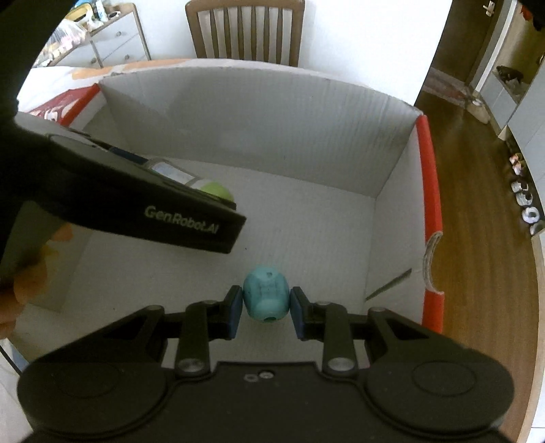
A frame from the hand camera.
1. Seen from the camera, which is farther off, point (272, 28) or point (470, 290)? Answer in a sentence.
My answer is point (470, 290).
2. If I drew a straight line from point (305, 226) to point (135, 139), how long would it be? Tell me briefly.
roughly 20.1 centimetres
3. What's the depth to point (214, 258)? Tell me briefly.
Approximately 20.5 centimetres.
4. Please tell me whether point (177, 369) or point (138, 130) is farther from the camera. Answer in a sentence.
Point (138, 130) is the more distant one.
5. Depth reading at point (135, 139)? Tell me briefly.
Somewhere near 23.5 centimetres.
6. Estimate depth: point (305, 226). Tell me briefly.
About 21.6 centimetres from the camera.
